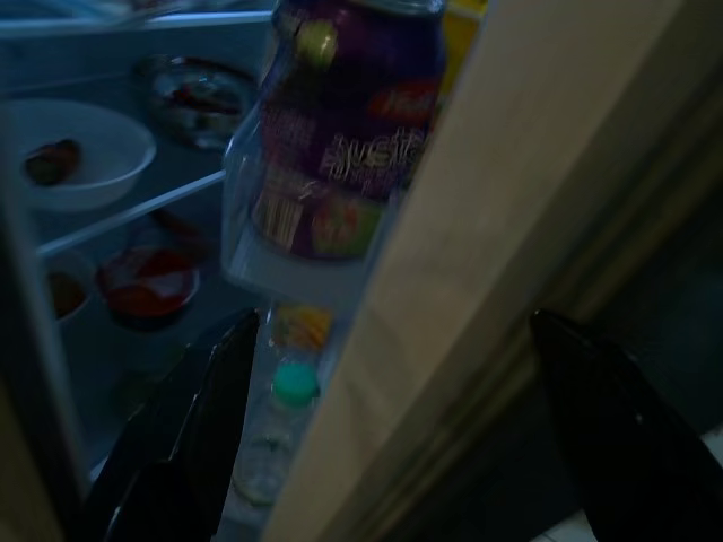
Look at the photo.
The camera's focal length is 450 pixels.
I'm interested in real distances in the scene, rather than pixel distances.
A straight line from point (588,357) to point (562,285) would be 2.0 cm long.
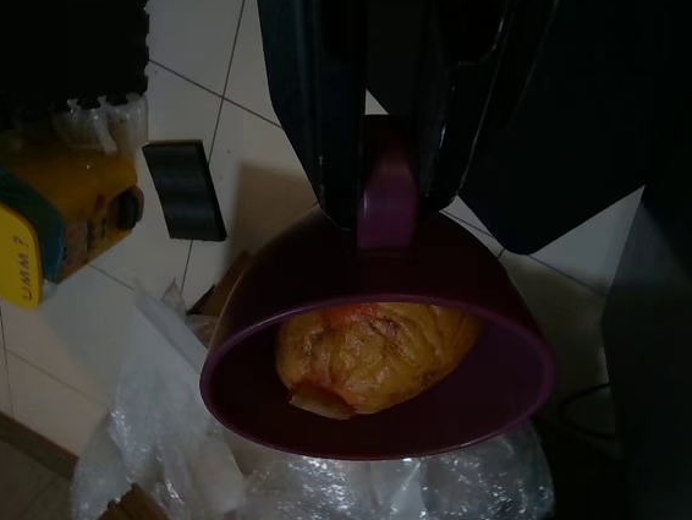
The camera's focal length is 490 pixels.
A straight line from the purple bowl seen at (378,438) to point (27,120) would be 106.1 cm long.
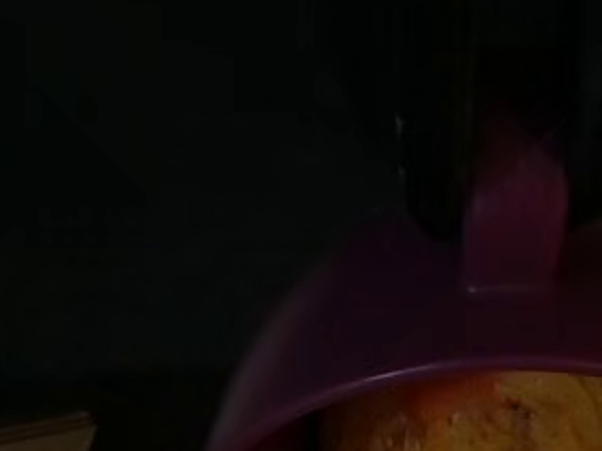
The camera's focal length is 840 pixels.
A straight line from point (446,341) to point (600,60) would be 3.3 cm long.
